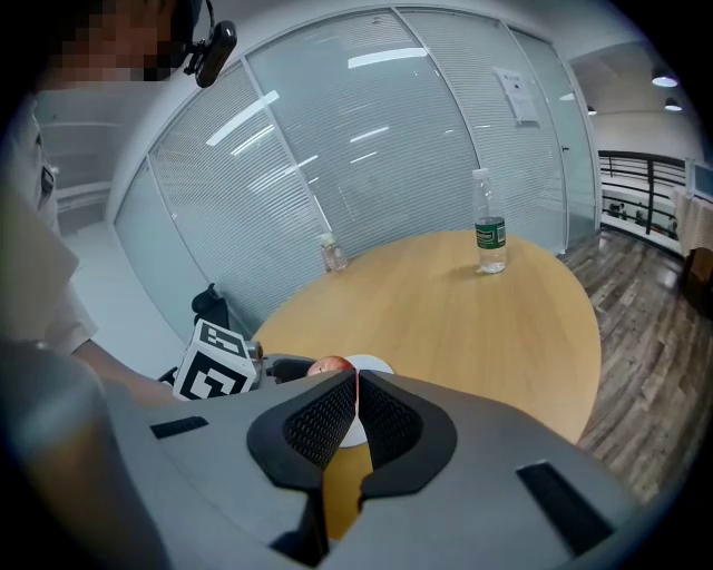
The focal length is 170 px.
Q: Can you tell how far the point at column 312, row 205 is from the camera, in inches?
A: 35.6 in
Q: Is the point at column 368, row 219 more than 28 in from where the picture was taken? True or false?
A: true
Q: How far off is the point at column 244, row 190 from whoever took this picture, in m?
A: 0.833 m
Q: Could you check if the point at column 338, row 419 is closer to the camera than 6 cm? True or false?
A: false
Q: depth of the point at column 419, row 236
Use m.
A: 0.769 m
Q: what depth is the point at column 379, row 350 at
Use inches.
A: 11.7 in
